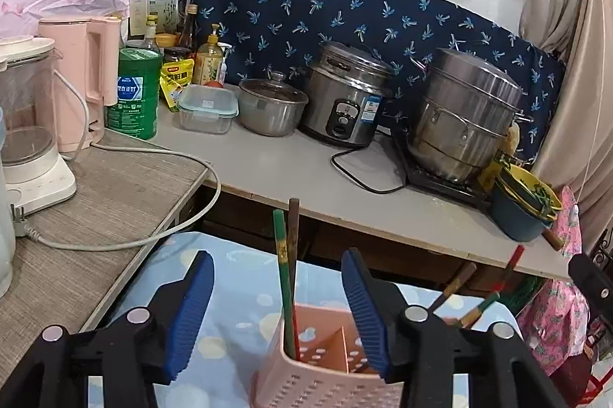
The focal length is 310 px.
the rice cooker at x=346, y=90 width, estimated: 0.208 m
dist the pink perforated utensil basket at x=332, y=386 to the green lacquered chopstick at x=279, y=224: 0.146 m
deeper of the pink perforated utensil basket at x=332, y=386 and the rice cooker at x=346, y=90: the rice cooker
